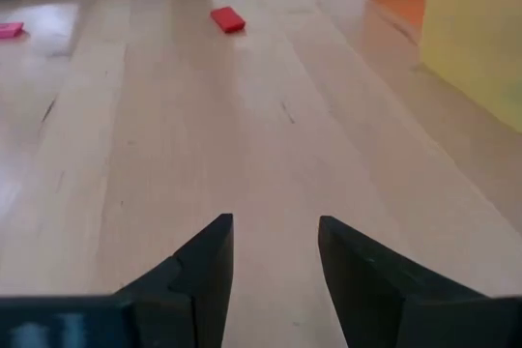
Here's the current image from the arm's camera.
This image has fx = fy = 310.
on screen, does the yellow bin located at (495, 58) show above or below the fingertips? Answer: The yellow bin located at (495, 58) appears above the fingertips in the picture.
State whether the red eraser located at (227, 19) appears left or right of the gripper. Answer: Left, no doubt.
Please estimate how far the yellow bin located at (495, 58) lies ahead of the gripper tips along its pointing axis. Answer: 8.6 centimeters along the approach axis.
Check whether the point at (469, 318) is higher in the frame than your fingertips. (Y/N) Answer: N.
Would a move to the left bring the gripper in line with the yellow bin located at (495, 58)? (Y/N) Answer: N
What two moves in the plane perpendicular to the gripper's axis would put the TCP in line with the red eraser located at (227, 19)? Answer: Move the gripper 3.5 centimeters left and 8.8 centimeters up.
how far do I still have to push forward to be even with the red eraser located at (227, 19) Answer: 22.9 centimeters from the fingertips.
